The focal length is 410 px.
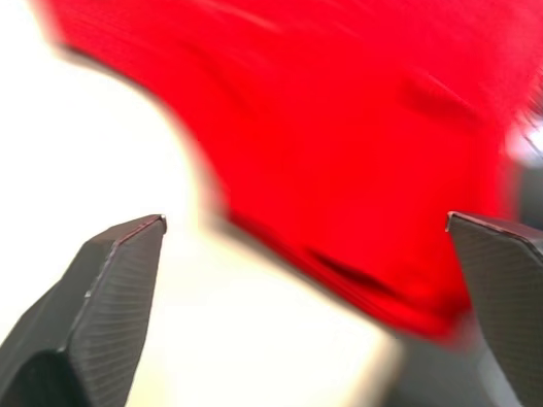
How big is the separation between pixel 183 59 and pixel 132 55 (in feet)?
0.088

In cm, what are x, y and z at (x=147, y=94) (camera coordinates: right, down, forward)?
(-6.0, -5.3, 19.4)

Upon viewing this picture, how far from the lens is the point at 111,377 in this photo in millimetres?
68

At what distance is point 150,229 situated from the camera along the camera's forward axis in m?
0.090

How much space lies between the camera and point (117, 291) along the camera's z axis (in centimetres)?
7.1

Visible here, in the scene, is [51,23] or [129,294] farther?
[51,23]

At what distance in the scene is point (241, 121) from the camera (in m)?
0.192

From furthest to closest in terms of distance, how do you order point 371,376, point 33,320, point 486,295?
1. point 371,376
2. point 486,295
3. point 33,320

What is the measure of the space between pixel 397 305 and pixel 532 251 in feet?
0.343

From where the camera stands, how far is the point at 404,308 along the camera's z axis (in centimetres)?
17.1

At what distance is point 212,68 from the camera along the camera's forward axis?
7.88 inches

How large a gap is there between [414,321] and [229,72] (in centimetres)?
14.2

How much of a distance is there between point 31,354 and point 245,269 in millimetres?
112

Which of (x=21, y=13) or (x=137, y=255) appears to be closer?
(x=137, y=255)

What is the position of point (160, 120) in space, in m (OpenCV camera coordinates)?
(-0.052, -0.039, 0.188)

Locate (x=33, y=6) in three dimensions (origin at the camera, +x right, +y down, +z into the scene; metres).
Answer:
(-0.125, -0.103, 0.205)

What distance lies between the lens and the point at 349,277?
0.171m

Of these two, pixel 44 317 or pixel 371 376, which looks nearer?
pixel 44 317

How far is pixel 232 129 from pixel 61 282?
0.134 meters

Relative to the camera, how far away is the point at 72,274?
0.068 metres

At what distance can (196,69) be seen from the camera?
20.1cm

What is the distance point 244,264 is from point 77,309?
10.7 cm

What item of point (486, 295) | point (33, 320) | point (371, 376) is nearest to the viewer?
point (33, 320)
